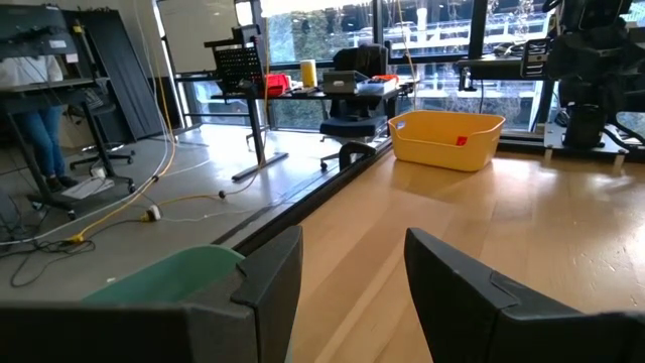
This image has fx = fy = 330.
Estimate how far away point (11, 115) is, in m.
2.341
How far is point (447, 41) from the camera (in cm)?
302.6
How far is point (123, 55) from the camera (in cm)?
396.7
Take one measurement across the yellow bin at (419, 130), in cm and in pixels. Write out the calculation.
Physical span ~ 19.3 cm
Edges: (392, 136), (497, 144)
Span in the image = sqrt((497 - 392)**2 + (144 - 136)**2) = 105 px
